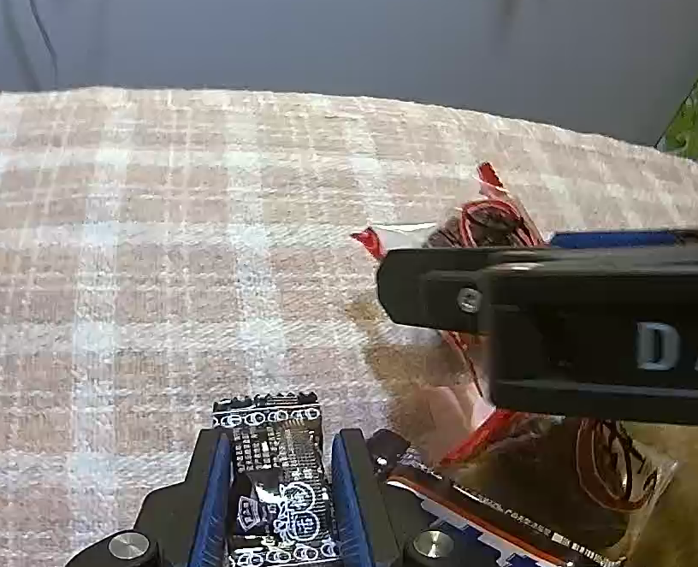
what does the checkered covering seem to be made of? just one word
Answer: fabric
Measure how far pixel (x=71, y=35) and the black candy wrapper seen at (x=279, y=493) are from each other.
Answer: 22.5 inches
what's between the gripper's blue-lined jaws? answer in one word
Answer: packet
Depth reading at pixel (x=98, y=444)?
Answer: 4.2 inches
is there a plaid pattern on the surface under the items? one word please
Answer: yes
